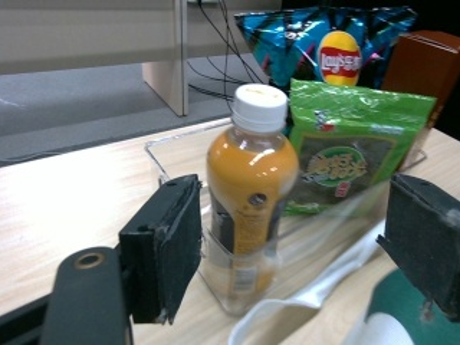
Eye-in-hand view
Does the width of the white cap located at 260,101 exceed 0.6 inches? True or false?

true

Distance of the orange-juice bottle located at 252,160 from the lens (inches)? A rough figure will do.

~7 inches

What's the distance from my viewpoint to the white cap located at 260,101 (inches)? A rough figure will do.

~7 inches

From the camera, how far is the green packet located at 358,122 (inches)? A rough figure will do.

~10 inches

